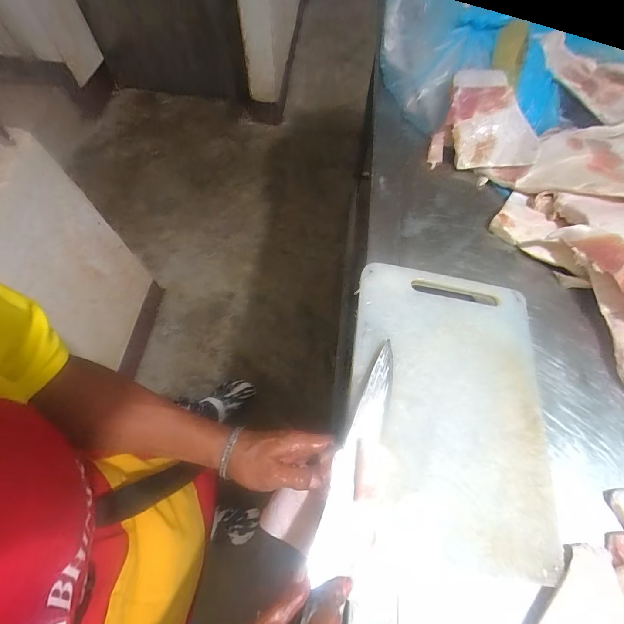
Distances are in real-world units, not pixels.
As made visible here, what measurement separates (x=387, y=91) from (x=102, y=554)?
848 millimetres

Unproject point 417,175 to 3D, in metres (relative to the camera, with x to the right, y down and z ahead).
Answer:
(0.189, -0.243, 0.590)

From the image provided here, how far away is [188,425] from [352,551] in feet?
0.69

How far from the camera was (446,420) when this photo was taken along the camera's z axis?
15.16 inches

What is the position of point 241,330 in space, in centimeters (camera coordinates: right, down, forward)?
(-27.7, 7.2, 129.1)

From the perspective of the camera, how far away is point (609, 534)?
0.36 m

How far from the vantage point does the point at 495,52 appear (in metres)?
0.56

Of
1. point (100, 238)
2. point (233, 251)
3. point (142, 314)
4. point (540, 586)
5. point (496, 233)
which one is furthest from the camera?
point (233, 251)

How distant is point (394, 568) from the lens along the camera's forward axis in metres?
0.34

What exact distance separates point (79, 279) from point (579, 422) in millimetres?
1095

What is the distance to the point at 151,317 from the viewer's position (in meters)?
1.34

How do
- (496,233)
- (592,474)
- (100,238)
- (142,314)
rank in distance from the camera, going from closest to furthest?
(592,474), (496,233), (100,238), (142,314)

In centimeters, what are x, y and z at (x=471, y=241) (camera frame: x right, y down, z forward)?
(25.8, -11.4, 53.3)

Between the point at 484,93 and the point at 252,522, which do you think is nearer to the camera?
the point at 484,93

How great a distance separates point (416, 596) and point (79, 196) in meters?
1.03

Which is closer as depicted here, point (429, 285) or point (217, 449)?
point (217, 449)

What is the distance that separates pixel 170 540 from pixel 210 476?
646 mm

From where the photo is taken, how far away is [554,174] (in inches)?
20.90

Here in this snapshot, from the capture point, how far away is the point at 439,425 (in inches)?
15.02

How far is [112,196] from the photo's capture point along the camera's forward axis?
144.2 cm

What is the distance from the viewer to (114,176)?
1.42m

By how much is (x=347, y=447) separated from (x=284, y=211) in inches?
49.35

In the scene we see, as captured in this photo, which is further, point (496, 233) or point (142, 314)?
point (142, 314)
